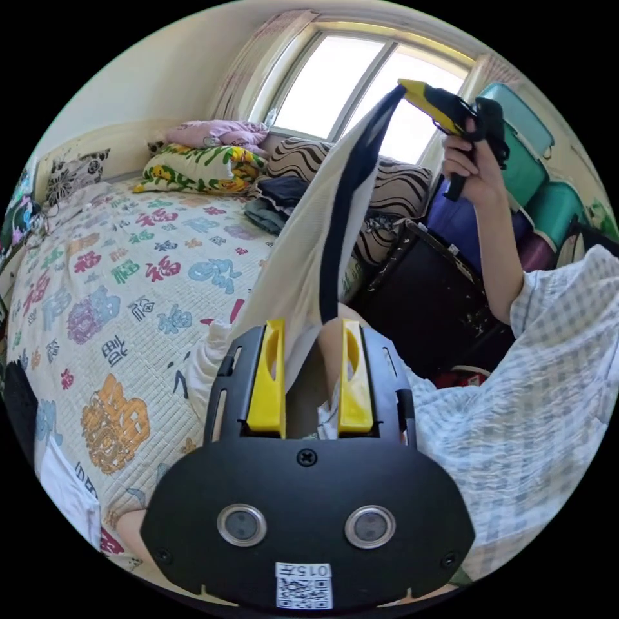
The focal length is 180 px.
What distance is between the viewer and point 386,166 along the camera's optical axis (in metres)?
0.786

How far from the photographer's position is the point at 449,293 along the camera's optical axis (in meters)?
0.681

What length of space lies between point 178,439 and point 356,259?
1163 mm

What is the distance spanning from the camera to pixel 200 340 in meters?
0.396

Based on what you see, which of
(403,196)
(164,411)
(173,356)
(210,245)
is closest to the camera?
(164,411)

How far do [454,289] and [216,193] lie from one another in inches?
63.30

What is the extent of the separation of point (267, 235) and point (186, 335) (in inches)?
26.38

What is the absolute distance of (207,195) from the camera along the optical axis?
1.022 m

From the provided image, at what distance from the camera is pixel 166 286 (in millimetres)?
440

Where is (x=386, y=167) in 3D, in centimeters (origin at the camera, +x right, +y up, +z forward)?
(43.9, 86.5, 78.7)

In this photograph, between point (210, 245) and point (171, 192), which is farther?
point (171, 192)

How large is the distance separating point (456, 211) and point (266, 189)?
35.22 inches

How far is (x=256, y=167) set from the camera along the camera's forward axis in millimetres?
1125

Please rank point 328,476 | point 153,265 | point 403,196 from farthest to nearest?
1. point 403,196
2. point 153,265
3. point 328,476

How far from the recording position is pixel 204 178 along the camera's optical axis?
908 millimetres

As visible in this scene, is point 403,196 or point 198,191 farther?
point 198,191

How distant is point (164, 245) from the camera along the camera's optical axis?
1.764ft

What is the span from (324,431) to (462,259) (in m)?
0.827

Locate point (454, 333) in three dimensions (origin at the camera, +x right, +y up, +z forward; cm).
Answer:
(72.0, -8.8, 74.2)

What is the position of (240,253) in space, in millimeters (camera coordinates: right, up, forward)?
(-288, 256, 677)

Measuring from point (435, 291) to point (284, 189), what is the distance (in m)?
0.904

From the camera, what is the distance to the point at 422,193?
2.474ft

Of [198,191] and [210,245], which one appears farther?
[198,191]
